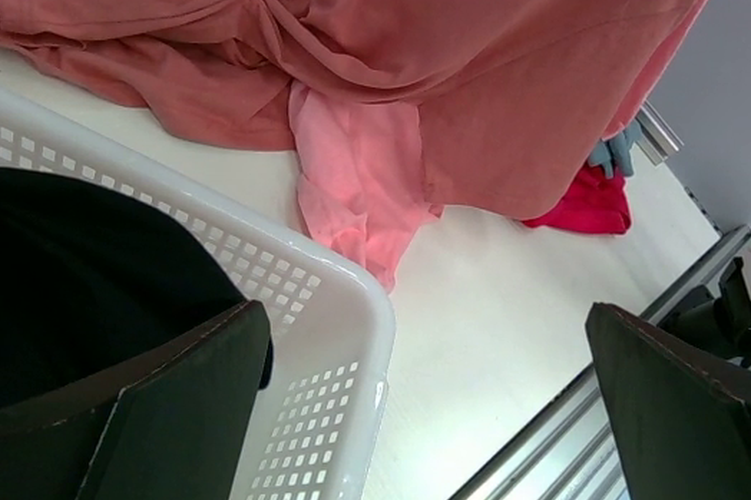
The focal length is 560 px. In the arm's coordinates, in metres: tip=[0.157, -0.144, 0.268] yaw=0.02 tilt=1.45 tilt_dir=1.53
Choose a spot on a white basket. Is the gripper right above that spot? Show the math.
White basket: at (320, 318)
Spot straight below the gripper: (224, 463)
Offset right in the image ≈ 0.029 m
Offset up in the image ≈ 0.077 m
Image right, in the arm's axes = (cos(yaw), sin(yaw)) = (cos(0.02), sin(0.02)) = (1.000, 0.020)
Image up, in the arm's axes = (-sin(yaw), cos(yaw)) = (-0.020, 1.000)
Move = offset right × image right + offset up × image up = 0.029 × (1.000, 0.020) + 0.077 × (-0.020, 1.000) = (0.027, 0.078) m
Goal = tip + move = (0.157, -0.144) + (0.027, 0.078) = (0.184, -0.066) m
Distance to move = √(0.027² + 0.078²) = 0.083 m
Lined up (within 0.02 m)? 0.083 ≥ 0.02, so no
